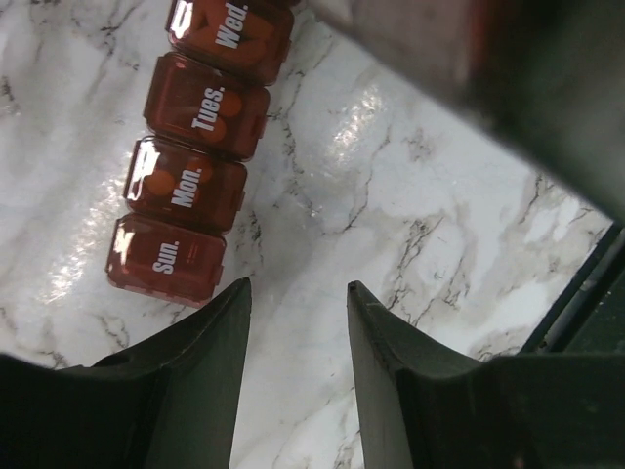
As far as I can tell, the pill box at pixel 159,259 is 0.140m from the camera.
Taken left-right from the claw, the pill box at pixel 159,259 is located 0.051m to the left.
